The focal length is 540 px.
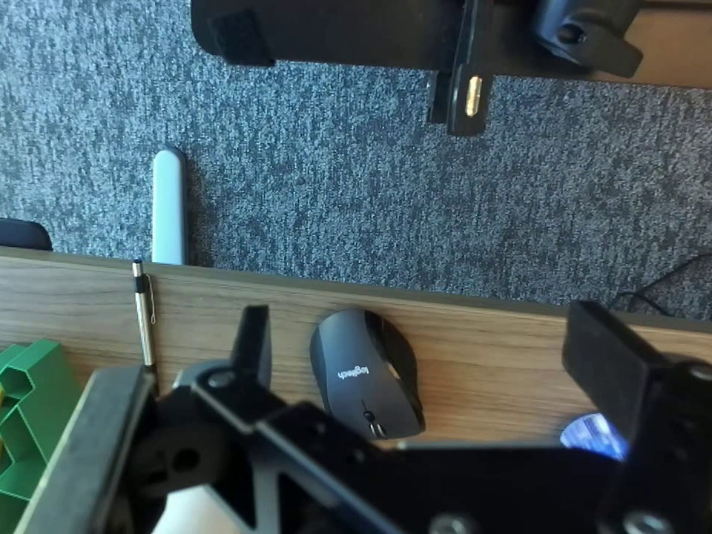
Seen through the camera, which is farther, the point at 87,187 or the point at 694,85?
the point at 87,187

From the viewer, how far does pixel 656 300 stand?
111.2 cm

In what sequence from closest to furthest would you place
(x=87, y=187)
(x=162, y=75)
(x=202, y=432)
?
(x=202, y=432)
(x=162, y=75)
(x=87, y=187)

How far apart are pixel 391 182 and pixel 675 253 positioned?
555mm

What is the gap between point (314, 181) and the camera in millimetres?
1079

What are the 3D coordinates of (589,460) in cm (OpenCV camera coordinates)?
(4.0, 3.3, 9.6)

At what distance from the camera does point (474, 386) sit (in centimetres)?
37.9

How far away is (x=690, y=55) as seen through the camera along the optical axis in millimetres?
287

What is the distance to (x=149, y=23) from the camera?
99.7cm

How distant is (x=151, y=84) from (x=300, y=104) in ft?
0.963

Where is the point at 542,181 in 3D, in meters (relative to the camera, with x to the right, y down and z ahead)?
(0.349, -0.161, 1.049)

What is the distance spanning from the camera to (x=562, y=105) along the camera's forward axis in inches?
39.46

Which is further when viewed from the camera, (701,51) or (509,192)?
(509,192)

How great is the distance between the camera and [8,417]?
0.360 m

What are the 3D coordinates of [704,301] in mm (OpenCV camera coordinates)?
(677, 67, 1107)

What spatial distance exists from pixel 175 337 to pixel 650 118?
3.105 feet

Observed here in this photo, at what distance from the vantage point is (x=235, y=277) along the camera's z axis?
1.232ft

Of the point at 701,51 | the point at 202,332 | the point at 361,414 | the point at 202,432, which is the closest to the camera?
the point at 202,432

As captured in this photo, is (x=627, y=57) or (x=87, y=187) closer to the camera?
(x=627, y=57)

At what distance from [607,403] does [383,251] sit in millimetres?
977

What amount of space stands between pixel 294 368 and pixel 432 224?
74.8 cm

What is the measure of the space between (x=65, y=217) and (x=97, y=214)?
76mm

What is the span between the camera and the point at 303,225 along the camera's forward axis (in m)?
1.112
